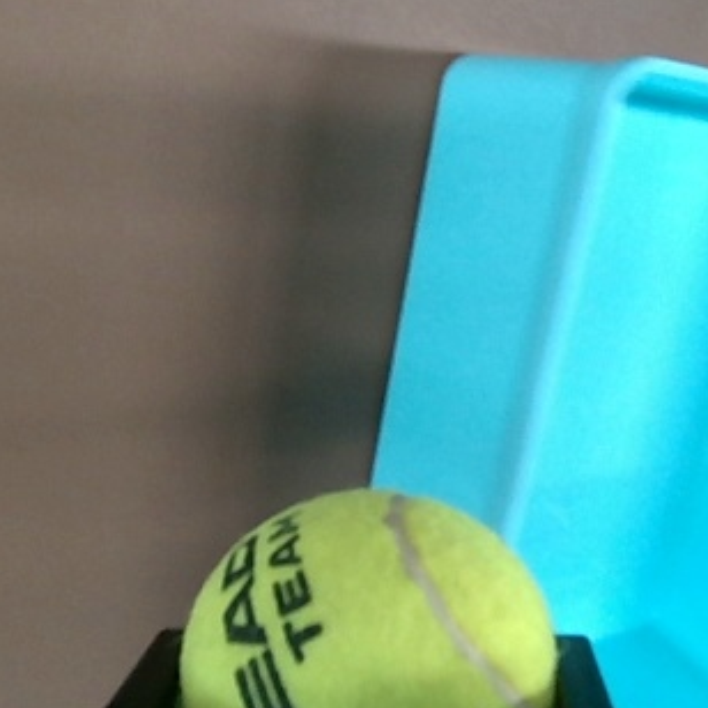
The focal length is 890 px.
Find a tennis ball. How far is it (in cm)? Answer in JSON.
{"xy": [366, 697], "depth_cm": 12.1}
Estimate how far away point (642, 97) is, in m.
0.374
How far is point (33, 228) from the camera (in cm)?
26.2
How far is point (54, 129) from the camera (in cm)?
25.5
